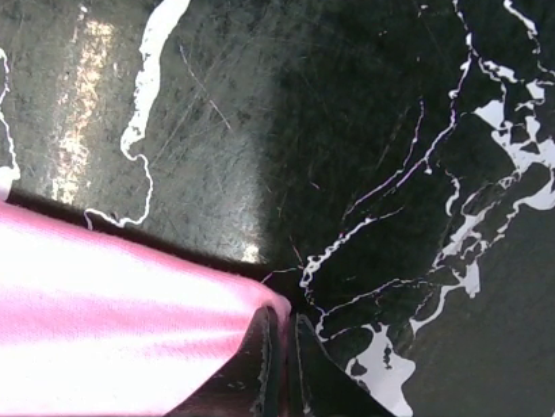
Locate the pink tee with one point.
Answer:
(15,318)

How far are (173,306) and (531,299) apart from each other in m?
0.097

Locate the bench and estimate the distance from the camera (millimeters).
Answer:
[462,88], 125 millimeters

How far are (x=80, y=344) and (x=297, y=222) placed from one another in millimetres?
73

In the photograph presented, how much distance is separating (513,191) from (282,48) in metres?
0.066

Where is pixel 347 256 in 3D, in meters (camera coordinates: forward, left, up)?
(0.141, -0.019, -0.013)

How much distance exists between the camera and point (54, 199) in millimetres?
148

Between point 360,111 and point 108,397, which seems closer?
point 360,111

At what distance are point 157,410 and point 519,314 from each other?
0.357 ft

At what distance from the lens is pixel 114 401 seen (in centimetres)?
15.8

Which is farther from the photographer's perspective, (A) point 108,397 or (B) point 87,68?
(A) point 108,397

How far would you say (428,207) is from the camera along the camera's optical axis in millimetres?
134

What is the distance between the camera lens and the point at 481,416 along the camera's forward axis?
15.0 centimetres

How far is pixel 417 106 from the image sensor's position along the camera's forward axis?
5.03 inches

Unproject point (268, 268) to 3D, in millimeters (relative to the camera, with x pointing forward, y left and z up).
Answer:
(145, 2, -17)

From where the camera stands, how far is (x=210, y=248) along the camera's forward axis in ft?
0.479

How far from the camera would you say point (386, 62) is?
0.126m

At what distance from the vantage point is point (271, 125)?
0.439ft
